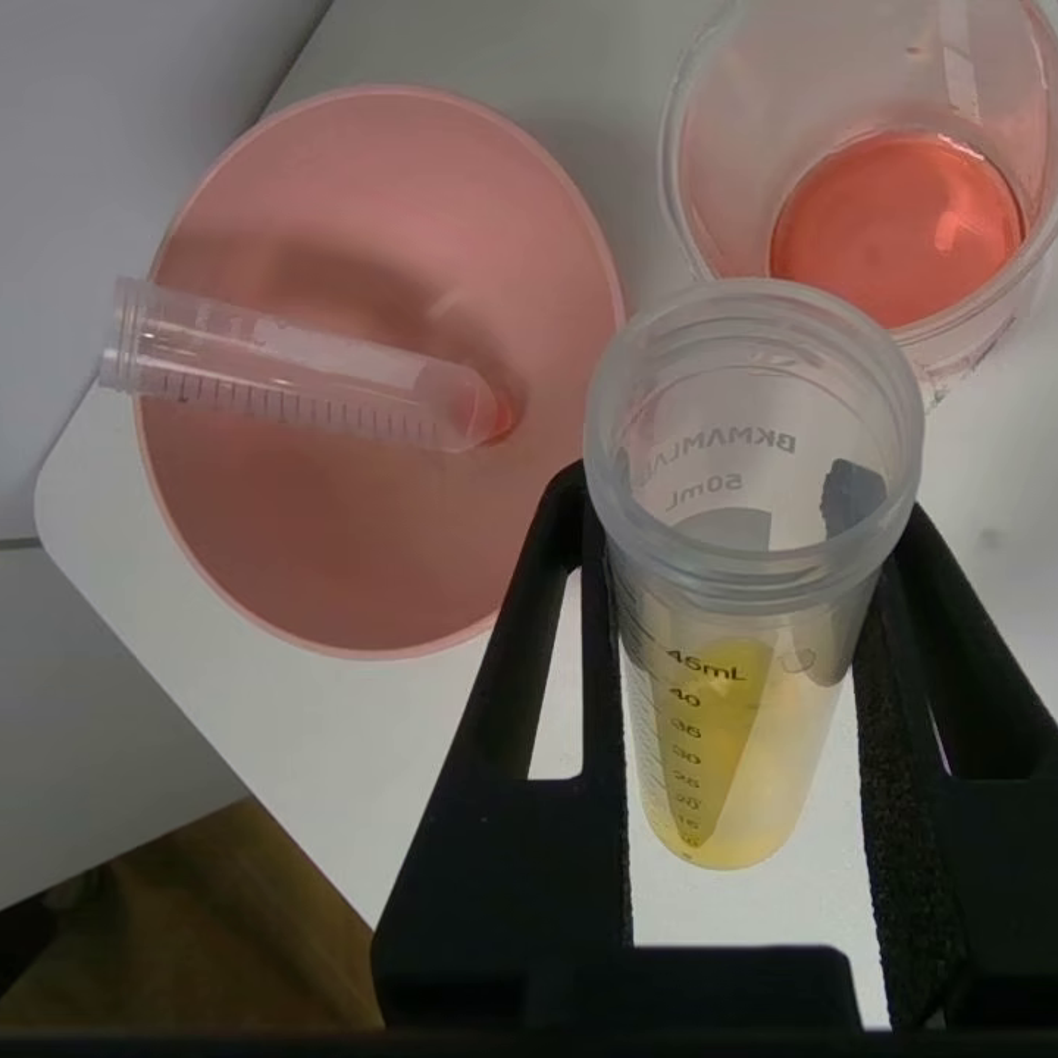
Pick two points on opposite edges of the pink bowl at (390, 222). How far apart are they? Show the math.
Actual size ≈ 14.9 cm
Edges: (235, 605), (494, 113)
Apparent size = √((494 − 235)² + (605 − 113)²) = 556 px
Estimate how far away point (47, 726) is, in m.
0.530
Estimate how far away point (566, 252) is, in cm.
26.9
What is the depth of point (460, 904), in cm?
6.9
